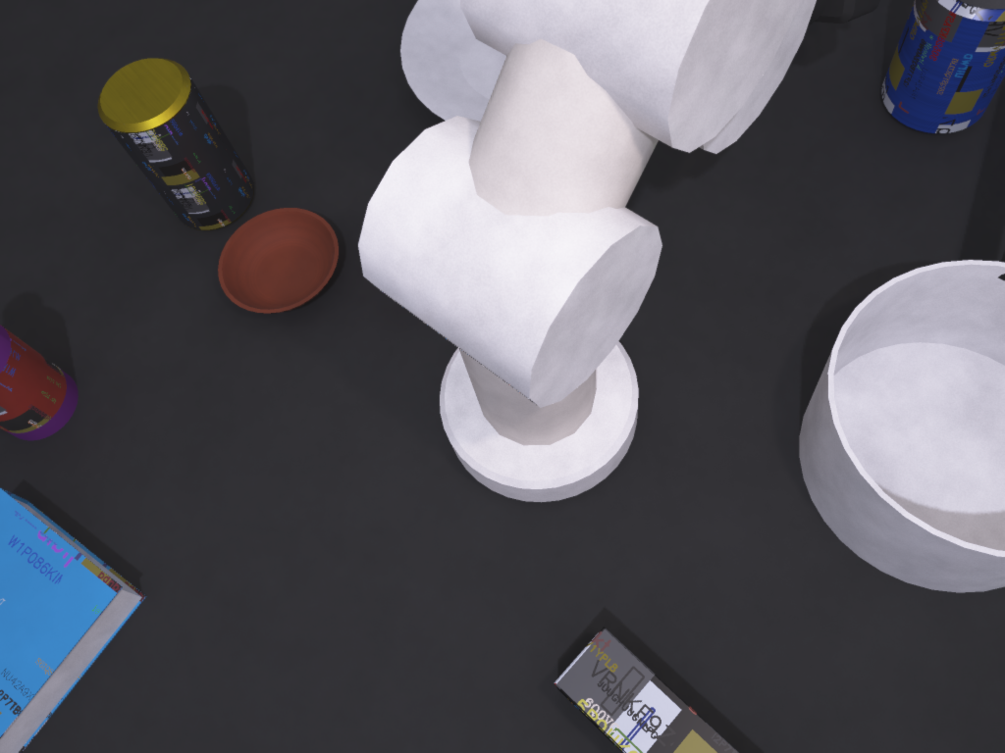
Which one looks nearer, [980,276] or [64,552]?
[980,276]

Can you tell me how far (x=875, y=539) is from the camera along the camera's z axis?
0.477 meters

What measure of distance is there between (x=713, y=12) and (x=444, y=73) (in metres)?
0.444

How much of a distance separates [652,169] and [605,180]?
0.313 meters

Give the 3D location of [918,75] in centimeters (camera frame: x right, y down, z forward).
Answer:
(28.9, -20.9, 59.7)

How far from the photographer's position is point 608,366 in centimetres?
55.0

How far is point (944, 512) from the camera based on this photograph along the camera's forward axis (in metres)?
0.516

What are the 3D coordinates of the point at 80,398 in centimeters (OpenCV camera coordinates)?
(-30.8, 1.6, 62.8)

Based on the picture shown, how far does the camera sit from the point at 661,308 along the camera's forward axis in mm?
602

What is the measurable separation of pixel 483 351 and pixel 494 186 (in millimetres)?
72

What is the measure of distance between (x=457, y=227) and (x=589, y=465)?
0.680 feet

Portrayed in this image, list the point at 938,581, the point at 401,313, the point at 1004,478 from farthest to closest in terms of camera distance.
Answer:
the point at 401,313
the point at 1004,478
the point at 938,581

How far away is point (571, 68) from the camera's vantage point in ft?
1.101

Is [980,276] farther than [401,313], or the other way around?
[401,313]

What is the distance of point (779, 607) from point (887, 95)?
0.389m

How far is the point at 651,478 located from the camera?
0.551 m

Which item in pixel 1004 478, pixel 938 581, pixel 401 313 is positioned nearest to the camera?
pixel 938 581

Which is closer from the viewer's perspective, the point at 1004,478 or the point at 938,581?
the point at 938,581

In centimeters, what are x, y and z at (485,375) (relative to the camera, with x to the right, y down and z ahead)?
(-0.9, -0.1, 45.4)

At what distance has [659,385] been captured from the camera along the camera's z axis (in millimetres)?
578

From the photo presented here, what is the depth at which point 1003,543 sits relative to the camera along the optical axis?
1.656 ft

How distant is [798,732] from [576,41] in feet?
1.264

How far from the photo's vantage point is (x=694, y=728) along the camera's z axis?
17.76 inches
